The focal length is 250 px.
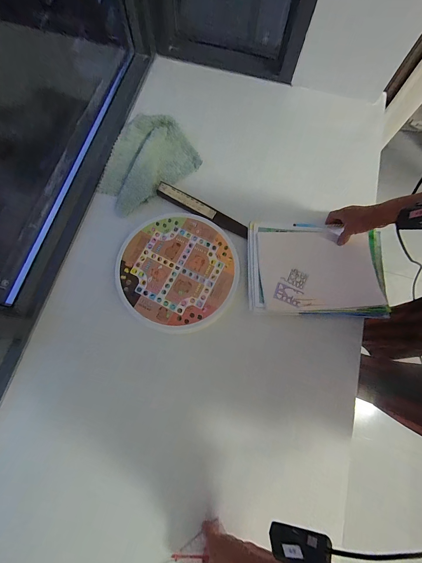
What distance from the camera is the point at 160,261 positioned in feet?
1.856

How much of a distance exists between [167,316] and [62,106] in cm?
68.5

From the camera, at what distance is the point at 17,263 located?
61.6cm

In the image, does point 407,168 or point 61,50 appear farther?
point 407,168

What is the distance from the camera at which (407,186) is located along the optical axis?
1.500m

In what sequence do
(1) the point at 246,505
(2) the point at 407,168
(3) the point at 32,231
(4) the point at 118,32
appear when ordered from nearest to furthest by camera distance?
(1) the point at 246,505 < (3) the point at 32,231 < (4) the point at 118,32 < (2) the point at 407,168

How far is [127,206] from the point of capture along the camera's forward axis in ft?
1.978

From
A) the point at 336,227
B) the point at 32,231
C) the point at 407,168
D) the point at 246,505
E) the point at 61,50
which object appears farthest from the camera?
the point at 407,168

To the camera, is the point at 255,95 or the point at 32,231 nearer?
the point at 32,231

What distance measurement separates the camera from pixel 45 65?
70.4cm

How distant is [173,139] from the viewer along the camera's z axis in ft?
2.163

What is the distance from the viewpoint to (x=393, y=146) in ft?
4.583

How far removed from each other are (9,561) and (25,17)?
1536mm

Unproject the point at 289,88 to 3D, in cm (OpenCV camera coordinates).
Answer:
(23.3, -57.6, 74.5)

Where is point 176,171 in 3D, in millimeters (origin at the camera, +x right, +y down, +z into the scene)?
(-91, -288, 651)

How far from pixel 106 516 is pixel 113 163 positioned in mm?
1016

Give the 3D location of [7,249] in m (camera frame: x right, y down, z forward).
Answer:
(-0.566, -0.089, 0.695)

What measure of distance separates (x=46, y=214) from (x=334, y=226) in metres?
0.727

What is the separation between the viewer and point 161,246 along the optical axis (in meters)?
0.578

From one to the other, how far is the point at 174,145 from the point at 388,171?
144.8 cm

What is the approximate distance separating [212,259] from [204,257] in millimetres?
19

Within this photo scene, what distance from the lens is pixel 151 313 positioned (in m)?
0.531

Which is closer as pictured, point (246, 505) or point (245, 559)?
point (245, 559)
